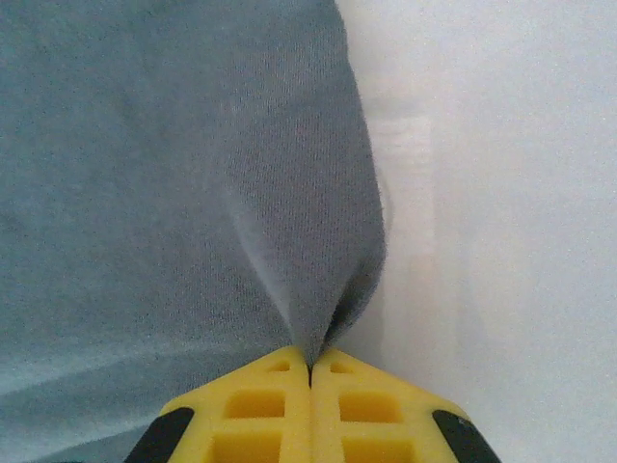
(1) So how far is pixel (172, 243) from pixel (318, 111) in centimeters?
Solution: 6.3 cm
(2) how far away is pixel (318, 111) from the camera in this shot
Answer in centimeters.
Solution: 11.4 cm
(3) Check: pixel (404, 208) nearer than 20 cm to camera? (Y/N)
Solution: Y
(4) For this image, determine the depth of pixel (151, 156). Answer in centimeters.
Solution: 12.3 cm
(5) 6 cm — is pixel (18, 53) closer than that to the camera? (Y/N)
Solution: N
